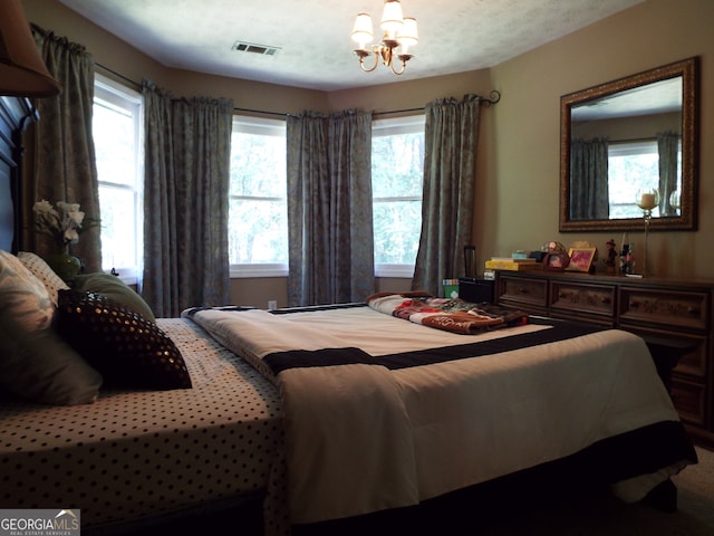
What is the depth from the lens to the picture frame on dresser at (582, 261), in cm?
318.8
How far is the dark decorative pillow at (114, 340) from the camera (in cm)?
117.4
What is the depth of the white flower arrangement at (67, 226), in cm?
255.9
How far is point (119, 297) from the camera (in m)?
1.81
